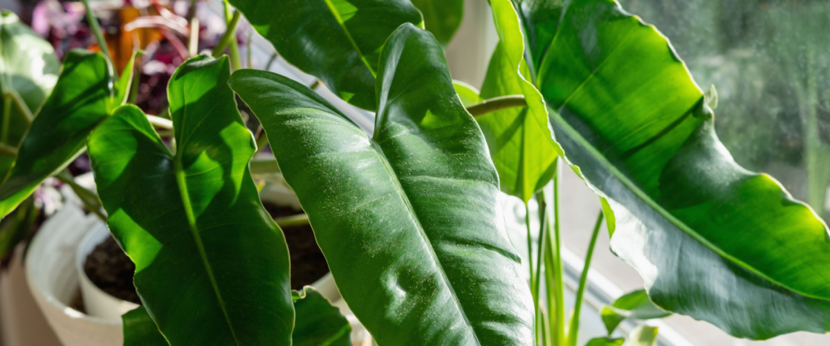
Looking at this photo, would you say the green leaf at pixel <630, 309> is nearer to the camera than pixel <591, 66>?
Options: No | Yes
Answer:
No
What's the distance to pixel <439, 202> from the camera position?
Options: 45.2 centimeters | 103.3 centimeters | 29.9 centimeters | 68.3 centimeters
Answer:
45.2 centimeters
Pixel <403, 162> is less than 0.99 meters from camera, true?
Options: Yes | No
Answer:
Yes
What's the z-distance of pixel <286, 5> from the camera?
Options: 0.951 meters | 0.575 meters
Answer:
0.575 meters
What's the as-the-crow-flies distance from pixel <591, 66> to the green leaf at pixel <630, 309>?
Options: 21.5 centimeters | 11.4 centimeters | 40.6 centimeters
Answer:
21.5 centimeters
